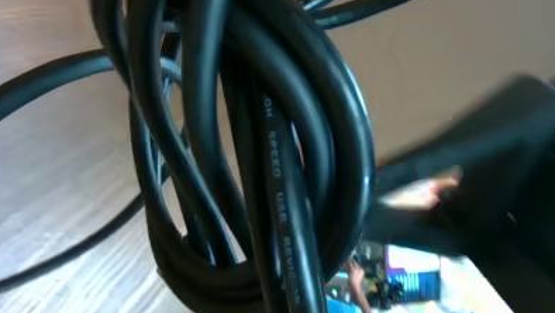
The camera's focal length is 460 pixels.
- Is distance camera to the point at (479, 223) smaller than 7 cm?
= No.
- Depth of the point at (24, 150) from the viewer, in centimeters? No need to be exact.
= 33
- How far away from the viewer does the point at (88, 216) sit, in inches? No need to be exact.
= 15
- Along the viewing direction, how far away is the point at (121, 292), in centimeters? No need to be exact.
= 43
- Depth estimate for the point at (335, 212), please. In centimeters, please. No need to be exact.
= 8
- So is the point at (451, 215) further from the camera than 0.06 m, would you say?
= Yes.
